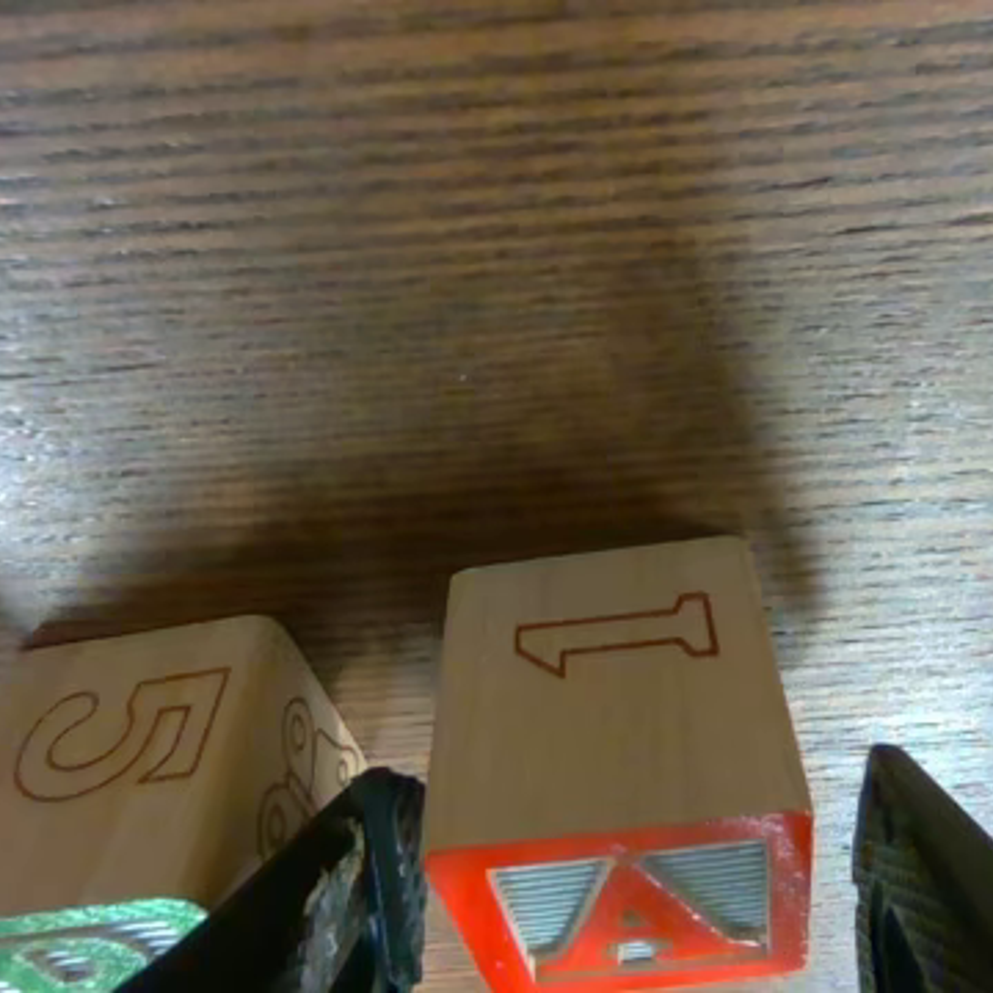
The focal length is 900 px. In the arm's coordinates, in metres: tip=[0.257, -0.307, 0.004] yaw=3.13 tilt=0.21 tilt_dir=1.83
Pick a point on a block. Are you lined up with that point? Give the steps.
Block: pixel (616, 815)
Spot straight below the gripper: (600, 816)
Error right in the image ≈ 0.001 m
Error up in the image ≈ 0.022 m
Image right, in the arm's axes = (cos(yaw), sin(yaw)) = (cos(3.13), sin(3.13)) = (-1.000, 0.012)
Image up, in the arm's axes = (-sin(yaw), cos(yaw)) = (-0.012, -1.000)
Move = error right × image right + error up × image up = 0.001 × (-1.000, 0.012) + 0.022 × (-0.012, -1.000) = (-0.001, -0.022) m
New position = tip + move = (0.257, -0.307) + (-0.001, -0.022) = (0.256, -0.329) m
Distance to move = √((-0.001)² + (-0.022)²) = 0.022 m
Lined up (within 0.02 m)? 0.022 ≥ 0.02, so no
